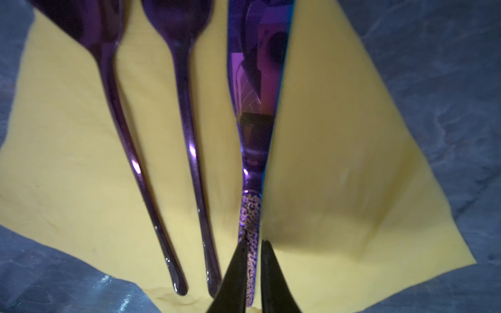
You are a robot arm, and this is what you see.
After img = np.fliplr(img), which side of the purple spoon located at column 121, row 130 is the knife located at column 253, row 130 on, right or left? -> left
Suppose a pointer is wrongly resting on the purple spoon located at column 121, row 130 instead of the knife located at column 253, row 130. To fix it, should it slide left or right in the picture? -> right
